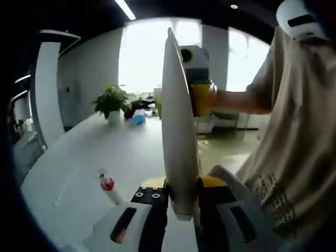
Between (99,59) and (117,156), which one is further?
(99,59)

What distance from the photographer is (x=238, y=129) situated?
8.189 feet

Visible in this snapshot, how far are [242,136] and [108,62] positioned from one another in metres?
3.437

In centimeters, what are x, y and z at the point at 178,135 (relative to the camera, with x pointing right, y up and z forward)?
(0.0, -0.4, 8.2)

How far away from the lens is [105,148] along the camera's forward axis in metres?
0.563

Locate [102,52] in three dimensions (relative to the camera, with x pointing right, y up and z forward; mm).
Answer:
(-1680, 1683, 1545)

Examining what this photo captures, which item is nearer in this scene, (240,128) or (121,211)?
(121,211)

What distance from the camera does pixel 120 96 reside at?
0.838 meters

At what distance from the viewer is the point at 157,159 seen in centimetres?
52.7

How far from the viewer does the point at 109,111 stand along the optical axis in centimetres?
78.7

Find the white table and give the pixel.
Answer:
[79, 173]

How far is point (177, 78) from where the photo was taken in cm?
7.5

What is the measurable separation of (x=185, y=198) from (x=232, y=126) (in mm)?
2661

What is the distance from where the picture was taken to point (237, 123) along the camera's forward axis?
2.406 metres

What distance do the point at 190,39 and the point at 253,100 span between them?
2.168 m

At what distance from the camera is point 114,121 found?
0.856 meters

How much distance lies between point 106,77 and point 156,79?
3.742ft

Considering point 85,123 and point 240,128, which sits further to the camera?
point 240,128
